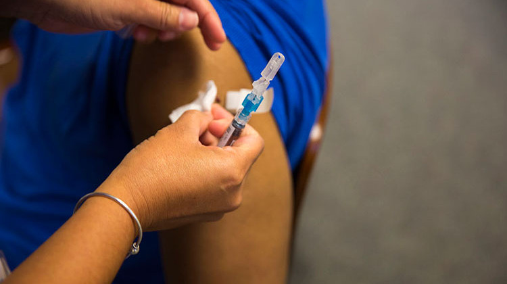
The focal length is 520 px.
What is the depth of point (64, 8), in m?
0.54
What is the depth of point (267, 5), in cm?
62.1
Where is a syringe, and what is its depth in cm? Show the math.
Location: (251, 101)
Opposite edges: (221, 147), (281, 53)
Size in the image = sqrt((281 - 221)^2 + (147 - 53)^2) = 112 px
Physical size: about 10.0 cm
Distance from the camera = focal length * physical size / size in the image = 520 * 10.0 / 112 = 46.4 cm
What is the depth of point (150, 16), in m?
0.52
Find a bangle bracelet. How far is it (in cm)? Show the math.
Location: (126, 207)
Opposite edges: (90, 193), (141, 239)
Size in the image = sqrt((141 - 90)^2 + (239 - 193)^2) = 69 px
Physical size: about 5.8 cm
Distance from the camera = focal length * physical size / size in the image = 520 * 5.8 / 69 = 43.7 cm
